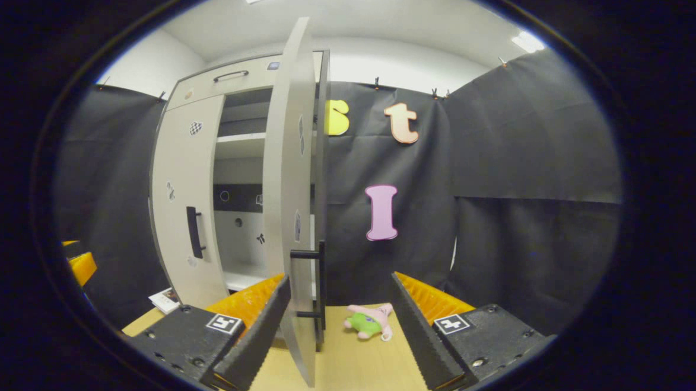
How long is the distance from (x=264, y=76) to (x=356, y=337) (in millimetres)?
553

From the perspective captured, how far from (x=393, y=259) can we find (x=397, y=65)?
0.94m

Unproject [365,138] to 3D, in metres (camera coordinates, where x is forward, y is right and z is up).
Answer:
(0.618, 0.060, 0.221)

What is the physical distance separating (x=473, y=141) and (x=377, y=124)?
1.183 feet

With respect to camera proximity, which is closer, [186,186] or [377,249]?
[186,186]

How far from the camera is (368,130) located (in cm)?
62.1

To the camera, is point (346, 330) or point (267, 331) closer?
point (267, 331)

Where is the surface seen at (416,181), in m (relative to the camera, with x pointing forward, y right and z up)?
(0.678, 0.258, 0.061)

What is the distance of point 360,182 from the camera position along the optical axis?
2.041 ft

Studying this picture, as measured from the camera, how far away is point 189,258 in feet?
0.63

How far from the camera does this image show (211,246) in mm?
194

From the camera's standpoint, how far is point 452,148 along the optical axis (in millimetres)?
674

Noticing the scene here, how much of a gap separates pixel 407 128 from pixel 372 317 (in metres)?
0.68

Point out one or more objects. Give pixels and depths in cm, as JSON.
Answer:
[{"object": "plush toy", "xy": [367, 321], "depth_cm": 30.5}]

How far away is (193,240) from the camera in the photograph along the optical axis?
7.26 inches

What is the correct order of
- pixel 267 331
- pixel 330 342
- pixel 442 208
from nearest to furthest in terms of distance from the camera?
1. pixel 267 331
2. pixel 330 342
3. pixel 442 208

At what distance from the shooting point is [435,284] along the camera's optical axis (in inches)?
28.33

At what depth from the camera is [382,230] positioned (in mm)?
644
